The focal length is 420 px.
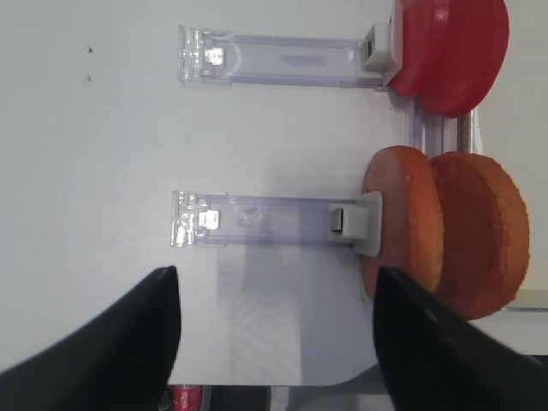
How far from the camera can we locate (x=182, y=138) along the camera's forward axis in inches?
11.60

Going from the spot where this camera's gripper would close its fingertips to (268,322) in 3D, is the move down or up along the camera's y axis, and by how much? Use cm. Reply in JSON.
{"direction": "down", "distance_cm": 6.6}

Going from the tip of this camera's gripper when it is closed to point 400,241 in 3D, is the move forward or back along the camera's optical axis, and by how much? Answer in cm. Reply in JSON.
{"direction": "forward", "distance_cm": 8.9}

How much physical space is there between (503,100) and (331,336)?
0.212m

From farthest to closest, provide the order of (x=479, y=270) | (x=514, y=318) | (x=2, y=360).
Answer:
1. (x=514, y=318)
2. (x=2, y=360)
3. (x=479, y=270)

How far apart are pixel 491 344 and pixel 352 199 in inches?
8.72

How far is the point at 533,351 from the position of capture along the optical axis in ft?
0.992

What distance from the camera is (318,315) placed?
29.3 cm

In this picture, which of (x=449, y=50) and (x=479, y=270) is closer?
(x=479, y=270)

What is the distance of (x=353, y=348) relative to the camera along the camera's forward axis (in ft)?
0.962

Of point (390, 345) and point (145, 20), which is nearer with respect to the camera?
point (390, 345)

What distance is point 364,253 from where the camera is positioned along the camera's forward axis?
26.2cm

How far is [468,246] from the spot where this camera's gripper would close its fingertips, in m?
0.145

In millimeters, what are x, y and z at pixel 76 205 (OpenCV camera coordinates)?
(-135, 13, 287)

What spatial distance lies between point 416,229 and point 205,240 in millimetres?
148

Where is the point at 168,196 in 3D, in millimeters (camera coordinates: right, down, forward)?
(-74, 7, 291)

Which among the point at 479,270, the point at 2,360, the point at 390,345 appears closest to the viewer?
the point at 390,345

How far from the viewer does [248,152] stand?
11.69 inches

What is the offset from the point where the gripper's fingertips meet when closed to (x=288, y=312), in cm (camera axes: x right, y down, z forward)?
(0.9, 5.9, 17.1)

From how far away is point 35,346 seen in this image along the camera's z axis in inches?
11.04

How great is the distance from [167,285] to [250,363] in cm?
20.8

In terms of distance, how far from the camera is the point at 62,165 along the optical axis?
0.288m

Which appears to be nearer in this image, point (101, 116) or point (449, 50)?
point (449, 50)

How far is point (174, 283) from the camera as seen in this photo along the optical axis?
0.367 feet

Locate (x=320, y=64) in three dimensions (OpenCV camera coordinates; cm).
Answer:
(3.3, -8.9, 30.5)

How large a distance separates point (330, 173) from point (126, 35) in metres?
0.174

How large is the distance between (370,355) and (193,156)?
0.186 meters
